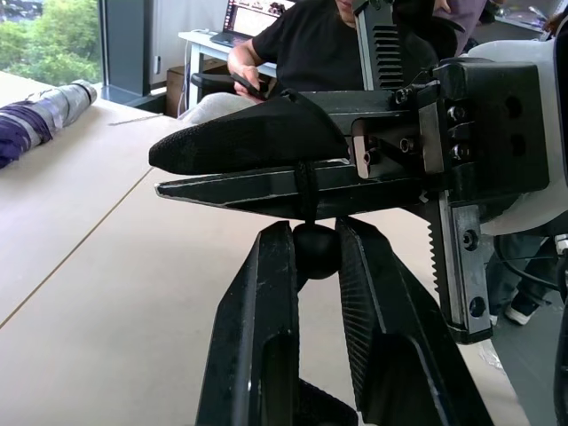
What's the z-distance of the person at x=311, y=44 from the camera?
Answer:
969 millimetres.
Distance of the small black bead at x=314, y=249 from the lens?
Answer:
93 millimetres.
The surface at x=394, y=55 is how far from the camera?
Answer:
137 millimetres.
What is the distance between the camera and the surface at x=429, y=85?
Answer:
98 millimetres.
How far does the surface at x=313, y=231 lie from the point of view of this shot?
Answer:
96 millimetres.
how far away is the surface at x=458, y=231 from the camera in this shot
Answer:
101 millimetres.
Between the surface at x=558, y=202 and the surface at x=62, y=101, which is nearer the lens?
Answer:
The surface at x=558, y=202.
